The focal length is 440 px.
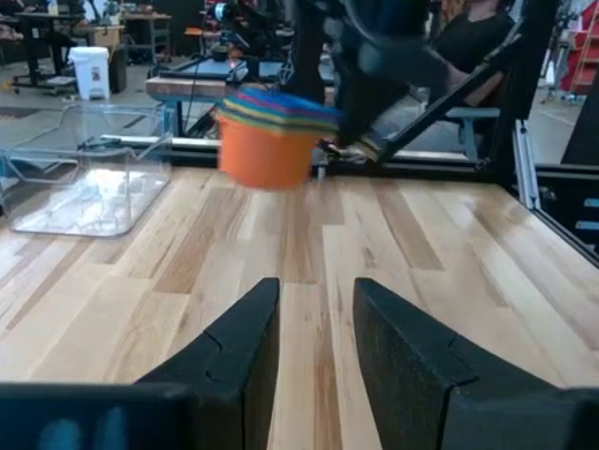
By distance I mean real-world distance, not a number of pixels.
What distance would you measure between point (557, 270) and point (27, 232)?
616 millimetres

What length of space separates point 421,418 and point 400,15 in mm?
312

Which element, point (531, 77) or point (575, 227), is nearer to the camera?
point (531, 77)

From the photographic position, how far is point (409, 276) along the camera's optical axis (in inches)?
18.53

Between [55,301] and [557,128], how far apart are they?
4.580 m

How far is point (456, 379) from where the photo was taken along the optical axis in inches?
2.42

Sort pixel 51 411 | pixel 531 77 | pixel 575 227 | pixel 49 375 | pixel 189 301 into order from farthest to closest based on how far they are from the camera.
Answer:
pixel 575 227, pixel 531 77, pixel 189 301, pixel 49 375, pixel 51 411

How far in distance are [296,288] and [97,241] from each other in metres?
0.241

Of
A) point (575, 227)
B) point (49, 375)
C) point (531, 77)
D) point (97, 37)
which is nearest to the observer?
point (49, 375)

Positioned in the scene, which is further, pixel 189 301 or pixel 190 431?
pixel 189 301

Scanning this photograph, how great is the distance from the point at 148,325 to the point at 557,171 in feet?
2.399

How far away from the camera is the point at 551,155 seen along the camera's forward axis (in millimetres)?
3507

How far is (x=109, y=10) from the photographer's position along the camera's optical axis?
14.070ft

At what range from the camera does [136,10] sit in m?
4.351

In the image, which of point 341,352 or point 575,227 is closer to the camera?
point 341,352

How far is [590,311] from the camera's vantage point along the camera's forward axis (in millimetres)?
431

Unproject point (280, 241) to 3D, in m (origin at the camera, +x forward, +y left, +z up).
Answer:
(0.523, 0.023, -0.020)

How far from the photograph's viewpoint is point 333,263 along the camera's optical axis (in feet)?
1.599

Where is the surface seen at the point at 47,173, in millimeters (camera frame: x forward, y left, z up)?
(472, 281, 58)

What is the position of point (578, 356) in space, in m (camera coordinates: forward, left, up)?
(0.370, -0.232, -0.110)

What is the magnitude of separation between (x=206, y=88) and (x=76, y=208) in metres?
1.306

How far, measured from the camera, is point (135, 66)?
4688mm

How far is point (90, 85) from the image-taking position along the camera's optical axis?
438.1cm
